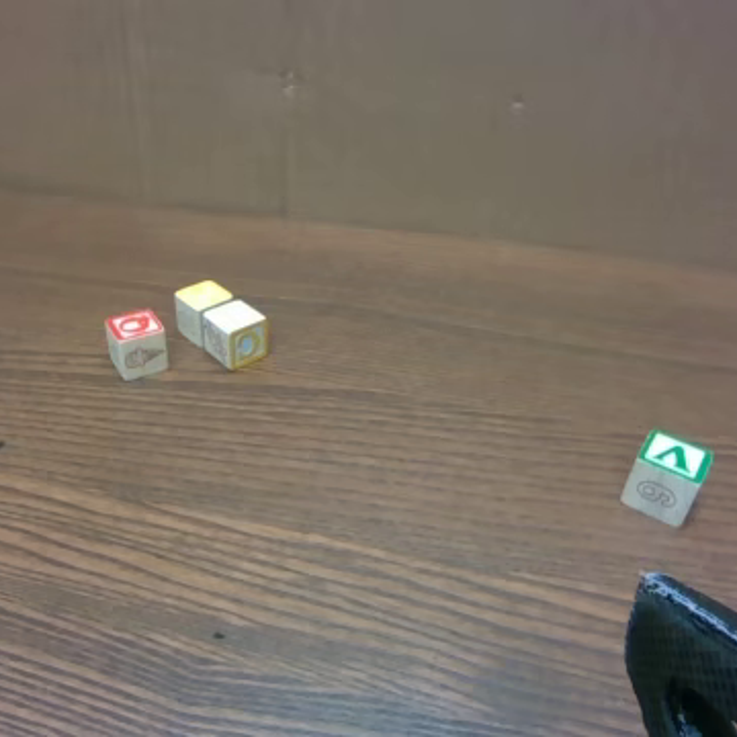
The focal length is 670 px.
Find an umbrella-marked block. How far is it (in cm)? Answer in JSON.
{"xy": [670, 467], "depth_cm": 30.7}
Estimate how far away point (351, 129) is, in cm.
57.1
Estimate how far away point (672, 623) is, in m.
0.083
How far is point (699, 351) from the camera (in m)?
0.446
